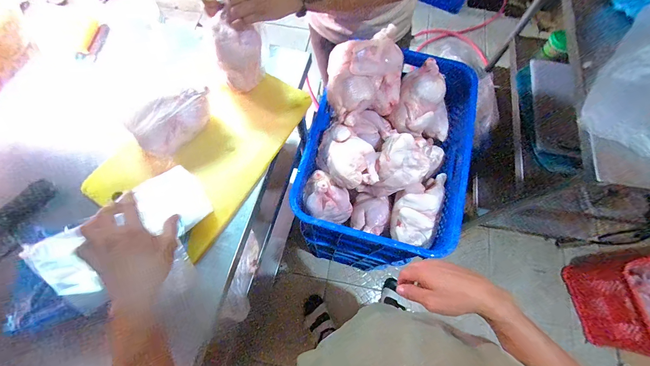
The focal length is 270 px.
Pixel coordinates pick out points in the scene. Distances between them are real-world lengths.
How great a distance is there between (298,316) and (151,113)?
3.669 feet

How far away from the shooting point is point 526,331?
35.3 cm

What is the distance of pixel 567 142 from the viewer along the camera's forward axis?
0.906 metres

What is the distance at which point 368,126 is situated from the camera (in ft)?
2.293

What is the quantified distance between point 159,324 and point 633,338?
6.218 feet

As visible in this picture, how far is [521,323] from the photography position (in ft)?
1.175

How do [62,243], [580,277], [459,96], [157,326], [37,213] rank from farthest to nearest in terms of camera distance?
1. [580,277]
2. [459,96]
3. [37,213]
4. [62,243]
5. [157,326]

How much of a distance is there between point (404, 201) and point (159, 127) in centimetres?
54.3

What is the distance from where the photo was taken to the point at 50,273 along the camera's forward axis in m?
0.408

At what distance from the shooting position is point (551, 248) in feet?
4.612

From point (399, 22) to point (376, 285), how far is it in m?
1.124

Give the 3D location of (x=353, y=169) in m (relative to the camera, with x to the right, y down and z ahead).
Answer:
(0.061, -0.029, 0.584)

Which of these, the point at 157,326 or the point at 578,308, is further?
the point at 578,308

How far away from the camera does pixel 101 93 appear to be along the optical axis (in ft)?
2.272

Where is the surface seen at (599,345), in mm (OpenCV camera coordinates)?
(1337, 789, 1335)

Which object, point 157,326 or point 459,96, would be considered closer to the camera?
point 157,326

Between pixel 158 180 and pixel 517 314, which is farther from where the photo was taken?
pixel 158 180

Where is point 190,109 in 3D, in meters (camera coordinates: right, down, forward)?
(-0.267, -0.145, 0.544)

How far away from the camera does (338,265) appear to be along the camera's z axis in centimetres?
139.5

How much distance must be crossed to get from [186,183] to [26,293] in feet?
1.091

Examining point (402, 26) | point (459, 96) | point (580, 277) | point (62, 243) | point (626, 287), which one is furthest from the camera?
point (580, 277)

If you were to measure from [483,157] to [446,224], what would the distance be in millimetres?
887

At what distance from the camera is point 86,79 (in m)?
0.699
